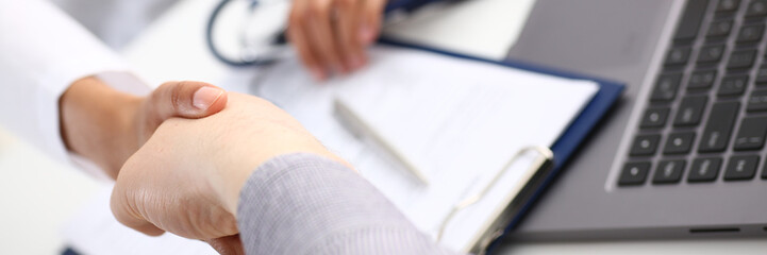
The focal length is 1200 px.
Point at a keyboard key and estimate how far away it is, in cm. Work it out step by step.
Location: (718, 126)
Edge pixels: (704, 152), (731, 102)
Span in the image = sqrt((731 - 704)**2 + (152 - 102)**2) = 57 px
Physical span ~ 3.0 cm
Distance from the camera = focal length * physical span / span in the image = 1200 * 3.0 / 57 = 63.2 cm
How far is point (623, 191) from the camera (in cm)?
63.7
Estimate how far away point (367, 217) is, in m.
0.439
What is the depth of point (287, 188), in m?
0.452
